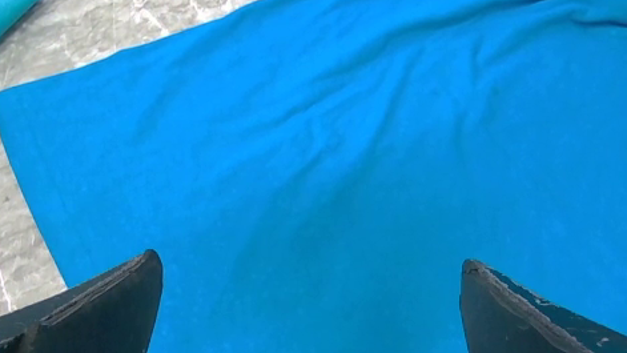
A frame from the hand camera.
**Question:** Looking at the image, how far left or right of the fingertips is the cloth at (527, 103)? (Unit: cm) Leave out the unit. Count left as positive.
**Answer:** -15.5

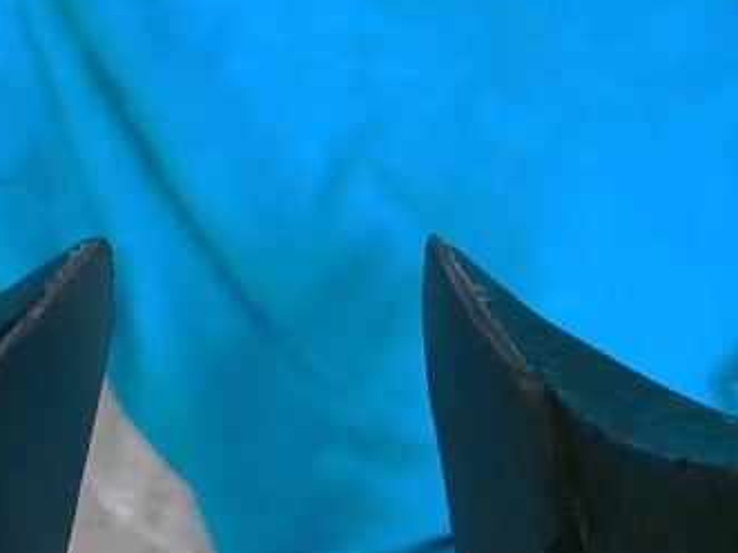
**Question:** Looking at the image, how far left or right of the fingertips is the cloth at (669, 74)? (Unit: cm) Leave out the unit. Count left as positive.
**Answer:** -7.5

